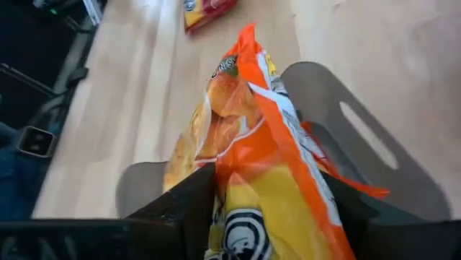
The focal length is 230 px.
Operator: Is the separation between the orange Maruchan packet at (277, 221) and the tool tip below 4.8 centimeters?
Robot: yes
